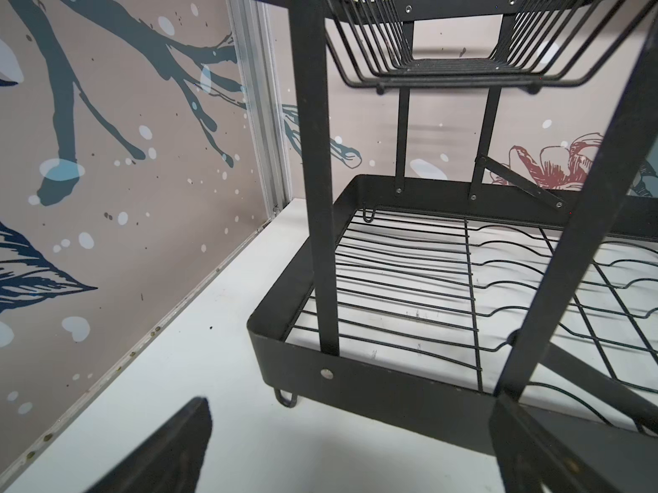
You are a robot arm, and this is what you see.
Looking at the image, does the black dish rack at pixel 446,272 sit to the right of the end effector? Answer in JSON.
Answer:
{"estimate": true}
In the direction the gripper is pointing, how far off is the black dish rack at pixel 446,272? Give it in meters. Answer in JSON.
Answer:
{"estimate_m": 0.219}
